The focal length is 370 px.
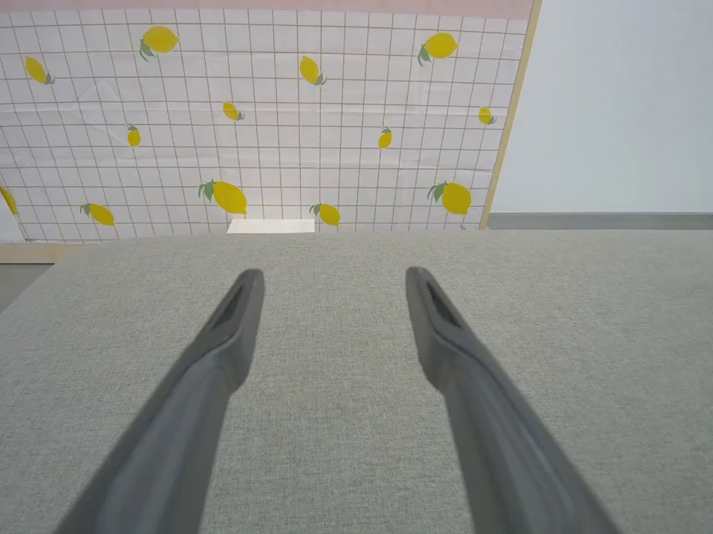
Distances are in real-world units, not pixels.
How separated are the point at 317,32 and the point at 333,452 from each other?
0.71 metres

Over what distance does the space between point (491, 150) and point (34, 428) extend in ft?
2.86

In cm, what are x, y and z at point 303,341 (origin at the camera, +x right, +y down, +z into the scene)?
(-3.9, 5.4, 26.6)

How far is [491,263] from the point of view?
1.208ft

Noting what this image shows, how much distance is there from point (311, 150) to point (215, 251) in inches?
18.80

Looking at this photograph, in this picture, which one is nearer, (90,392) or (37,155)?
(90,392)

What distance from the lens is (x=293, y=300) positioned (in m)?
0.30

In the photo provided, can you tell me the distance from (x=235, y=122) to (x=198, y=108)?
77 millimetres

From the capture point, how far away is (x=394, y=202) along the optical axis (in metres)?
0.87

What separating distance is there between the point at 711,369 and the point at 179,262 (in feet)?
1.44

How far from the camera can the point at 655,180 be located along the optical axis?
3.614 feet

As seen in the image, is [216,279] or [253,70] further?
[253,70]

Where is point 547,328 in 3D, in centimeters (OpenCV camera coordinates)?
(14.1, 4.6, 29.2)

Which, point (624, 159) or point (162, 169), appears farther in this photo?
point (624, 159)

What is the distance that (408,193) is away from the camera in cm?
86.3

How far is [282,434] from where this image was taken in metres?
0.21

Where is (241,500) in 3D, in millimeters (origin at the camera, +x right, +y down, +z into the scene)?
(-57, 115, 177)

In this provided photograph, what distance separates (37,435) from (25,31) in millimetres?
791

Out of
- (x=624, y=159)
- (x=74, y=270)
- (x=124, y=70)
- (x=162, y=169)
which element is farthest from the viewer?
(x=624, y=159)

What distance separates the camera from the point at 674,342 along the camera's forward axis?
0.29m

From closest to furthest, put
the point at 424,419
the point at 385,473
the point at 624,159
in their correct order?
1. the point at 385,473
2. the point at 424,419
3. the point at 624,159

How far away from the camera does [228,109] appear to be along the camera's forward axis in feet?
2.34

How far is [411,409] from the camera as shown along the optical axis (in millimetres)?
227
